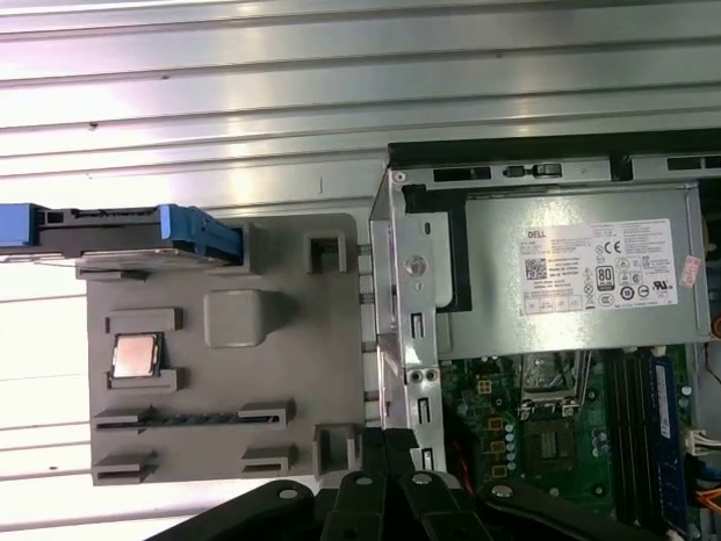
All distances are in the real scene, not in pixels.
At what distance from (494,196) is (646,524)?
30.9 centimetres

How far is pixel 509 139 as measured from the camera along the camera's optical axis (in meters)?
0.214

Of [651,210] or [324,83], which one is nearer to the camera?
[651,210]

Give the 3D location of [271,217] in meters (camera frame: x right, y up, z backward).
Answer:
(-0.072, 0.043, -0.374)

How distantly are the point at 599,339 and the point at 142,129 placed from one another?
0.369m

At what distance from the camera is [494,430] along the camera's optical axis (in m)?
0.357

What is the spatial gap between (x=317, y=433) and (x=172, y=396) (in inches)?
4.73

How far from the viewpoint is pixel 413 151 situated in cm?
21.1

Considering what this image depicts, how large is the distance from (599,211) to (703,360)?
9.63 inches

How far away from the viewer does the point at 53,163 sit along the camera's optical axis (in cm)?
37.7

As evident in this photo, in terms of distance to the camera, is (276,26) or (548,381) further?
(276,26)

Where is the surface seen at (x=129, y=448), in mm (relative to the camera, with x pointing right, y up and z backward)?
(-182, -141, -358)

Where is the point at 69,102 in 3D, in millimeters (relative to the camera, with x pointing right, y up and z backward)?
(-244, 141, -379)

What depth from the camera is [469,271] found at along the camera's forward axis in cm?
21.1

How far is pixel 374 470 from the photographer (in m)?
0.127

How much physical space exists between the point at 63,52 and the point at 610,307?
1.477 ft

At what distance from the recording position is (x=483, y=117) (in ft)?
1.278

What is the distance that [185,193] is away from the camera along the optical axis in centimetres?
37.9

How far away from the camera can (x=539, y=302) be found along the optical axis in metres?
0.222

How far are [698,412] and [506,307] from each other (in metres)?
0.278
